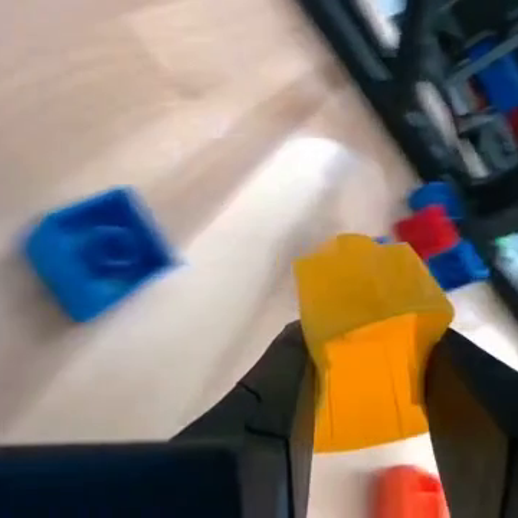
I'm curious how wide the yellow block at (376, 307) is. (Unit: centimetres) Roughly is fine. -> 3
How much distance separates the camera from the yellow block at (376, 307) (centimetres)? Roughly is fine. -> 10
How far is the small blue block at (459, 268) from me, looking through this camera (centimetres)? Roughly is fine. -> 35
real length of the yellow block at (376, 307) (centimetres)? Roughly is fine. -> 5
